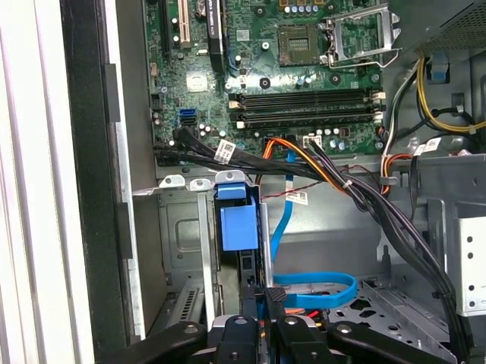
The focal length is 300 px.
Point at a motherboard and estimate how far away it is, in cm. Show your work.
Position in the image: (241, 73)
Edges: (149, 77), (380, 77)
Span in the image = 380 − 149 = 231 px
Physical span ≈ 24.6 cm
Depth = focal length × physical span / span in the image = 300 × 24.6 / 231 = 31.9 cm
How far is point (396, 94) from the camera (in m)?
0.321
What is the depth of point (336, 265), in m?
0.346
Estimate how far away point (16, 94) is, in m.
0.330
